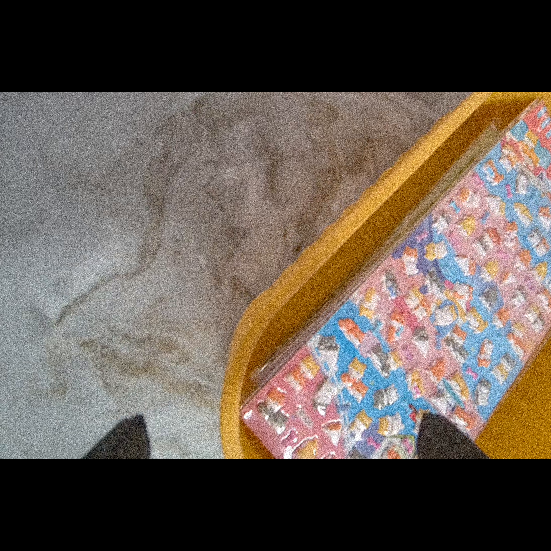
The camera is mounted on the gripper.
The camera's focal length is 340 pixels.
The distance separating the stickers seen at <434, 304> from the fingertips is 10.7 cm.
